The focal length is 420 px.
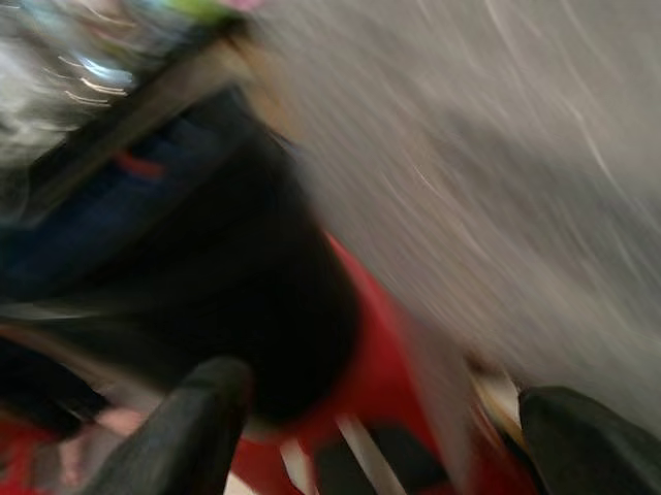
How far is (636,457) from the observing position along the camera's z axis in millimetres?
67

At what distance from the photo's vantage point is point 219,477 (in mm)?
73

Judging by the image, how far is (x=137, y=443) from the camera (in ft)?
0.205

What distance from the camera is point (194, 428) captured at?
0.066m

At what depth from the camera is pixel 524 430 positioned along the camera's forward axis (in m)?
0.097

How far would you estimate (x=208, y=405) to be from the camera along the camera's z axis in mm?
73

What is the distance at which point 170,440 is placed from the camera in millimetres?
63
